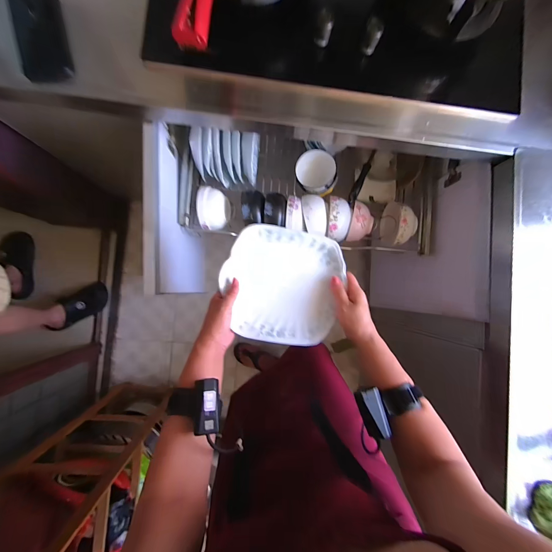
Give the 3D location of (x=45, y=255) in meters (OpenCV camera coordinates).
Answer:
(-1.036, -0.090, 1.241)

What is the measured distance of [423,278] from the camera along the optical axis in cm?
78.8

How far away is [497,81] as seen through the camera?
0.598 meters

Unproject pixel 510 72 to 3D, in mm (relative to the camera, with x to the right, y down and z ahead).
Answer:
(485, -421, 571)

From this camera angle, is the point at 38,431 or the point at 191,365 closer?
the point at 191,365

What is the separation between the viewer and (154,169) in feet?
1.933

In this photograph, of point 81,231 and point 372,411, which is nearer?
point 372,411

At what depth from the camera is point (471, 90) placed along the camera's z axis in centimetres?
65.9

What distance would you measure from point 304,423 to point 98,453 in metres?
0.712

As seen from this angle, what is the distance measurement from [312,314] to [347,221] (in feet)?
1.240

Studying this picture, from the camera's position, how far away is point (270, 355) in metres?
1.262

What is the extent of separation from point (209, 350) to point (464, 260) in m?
0.623

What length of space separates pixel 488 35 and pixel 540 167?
1.090ft

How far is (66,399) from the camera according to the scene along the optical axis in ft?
3.368

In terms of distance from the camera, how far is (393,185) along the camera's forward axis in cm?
85.9

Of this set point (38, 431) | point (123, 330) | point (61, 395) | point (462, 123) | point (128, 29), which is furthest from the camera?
point (123, 330)

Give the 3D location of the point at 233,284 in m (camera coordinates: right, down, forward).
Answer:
(-0.072, 0.015, 0.467)

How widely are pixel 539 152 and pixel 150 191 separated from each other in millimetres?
775

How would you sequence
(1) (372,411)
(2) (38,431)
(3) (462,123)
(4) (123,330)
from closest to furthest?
(1) (372,411), (3) (462,123), (2) (38,431), (4) (123,330)

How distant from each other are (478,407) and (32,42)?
1212 millimetres

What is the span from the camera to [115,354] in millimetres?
1247

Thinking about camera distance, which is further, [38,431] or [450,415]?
[38,431]

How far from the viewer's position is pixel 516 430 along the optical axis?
1.725 ft
